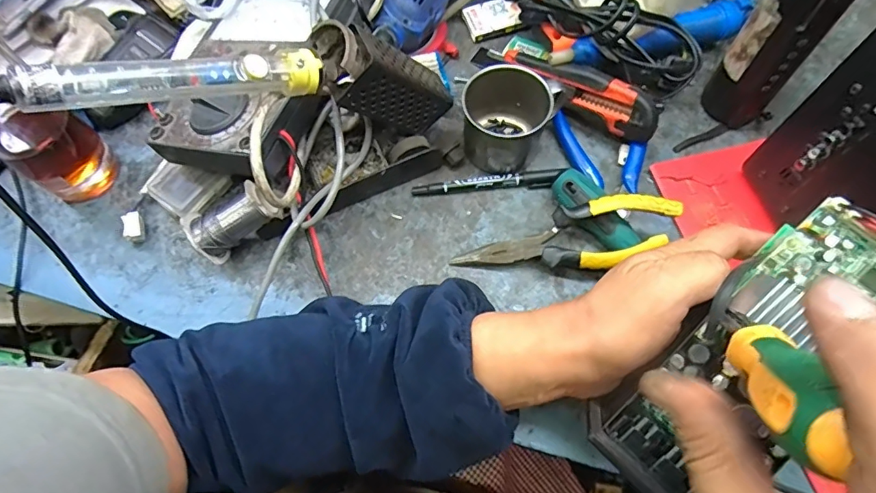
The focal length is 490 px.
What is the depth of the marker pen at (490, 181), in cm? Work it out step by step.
Edges: (411, 191), (558, 177)
Actual span parallel to the image plane ≈ 12.4 cm
Span in the image = √((558 - 411)² + (191 - 177)²) = 148 px
Distance from the camera = focal length × actual span / span in the image = 490 × 12.4 / 148 = 41.1 cm
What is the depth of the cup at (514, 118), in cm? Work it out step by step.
Edges: (508, 64), (508, 173)
Actual span parallel to the image plane ≈ 9.0 cm
Span in the image = 173 - 64 = 109 px
Distance from the camera = focal length × actual span / span in the image = 490 × 9.0 / 109 = 40.5 cm
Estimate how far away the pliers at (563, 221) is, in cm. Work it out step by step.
Edges: (449, 264), (684, 205)
Actual span parallel to the image plane ≈ 18.0 cm
Span in the image = √((684 - 449)² + (264 - 205)²) = 242 px
Distance from the camera = focal length × actual span / span in the image = 490 × 18.0 / 242 = 36.4 cm
